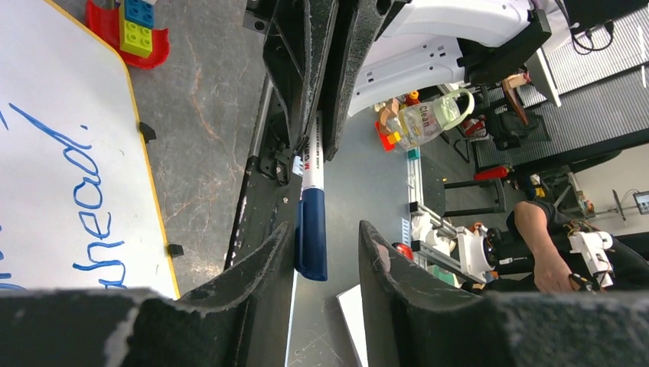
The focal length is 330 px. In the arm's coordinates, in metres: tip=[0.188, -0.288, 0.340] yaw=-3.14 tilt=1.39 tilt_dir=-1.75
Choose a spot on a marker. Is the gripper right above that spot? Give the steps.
Marker: pixel (311, 232)
Going straight down, the gripper lands at: (322, 227)
Error right in the image ≈ -0.005 m
Error up in the image ≈ -0.003 m
Image right, in the arm's axes = (cos(yaw), sin(yaw)) = (cos(-3.14), sin(-3.14)) = (-1.000, -0.002)
Image up, in the arm's axes = (-sin(yaw), cos(yaw)) = (0.002, -1.000)
Move = error right × image right + error up × image up = -0.005 × (-1.000, -0.002) + (-0.003) × (0.002, -1.000) = (0.005, 0.003) m
Goal = tip + move = (0.188, -0.288) + (0.005, 0.003) = (0.193, -0.285) m
Distance to move = √(0.005² + 0.003²) = 0.006 m
Lined up (within 0.02 m)? 0.006 < 0.02, so yes
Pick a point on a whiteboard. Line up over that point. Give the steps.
Whiteboard: pixel (82, 232)
Going straight down, the gripper lands at: (322, 227)
Error right in the image ≈ -0.061 m
Error up in the image ≈ 0.031 m
Image right, in the arm's axes = (cos(yaw), sin(yaw)) = (cos(-3.14), sin(-3.14)) = (-1.000, -0.002)
Image up, in the arm's axes = (-sin(yaw), cos(yaw)) = (0.002, -1.000)
Move = error right × image right + error up × image up = -0.061 × (-1.000, -0.002) + 0.031 × (0.002, -1.000) = (0.061, -0.031) m
Goal = tip + move = (0.188, -0.288) + (0.061, -0.031) = (0.249, -0.319) m
Distance to move = √(0.061² + (-0.031)²) = 0.068 m
Lined up before moving (within 0.02 m)? 0.068 ≥ 0.02, so no
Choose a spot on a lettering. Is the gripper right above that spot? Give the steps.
Lettering: pixel (86, 190)
Going straight down, the gripper lands at: (322, 227)
Error right in the image ≈ -0.066 m
Error up in the image ≈ 0.070 m
Image right, in the arm's axes = (cos(yaw), sin(yaw)) = (cos(-3.14), sin(-3.14)) = (-1.000, -0.002)
Image up, in the arm's axes = (-sin(yaw), cos(yaw)) = (0.002, -1.000)
Move = error right × image right + error up × image up = -0.066 × (-1.000, -0.002) + 0.070 × (0.002, -1.000) = (0.066, -0.070) m
Goal = tip + move = (0.188, -0.288) + (0.066, -0.070) = (0.254, -0.358) m
Distance to move = √(0.066² + (-0.070)²) = 0.096 m
Lined up (within 0.02 m)? 0.096 ≥ 0.02, so no
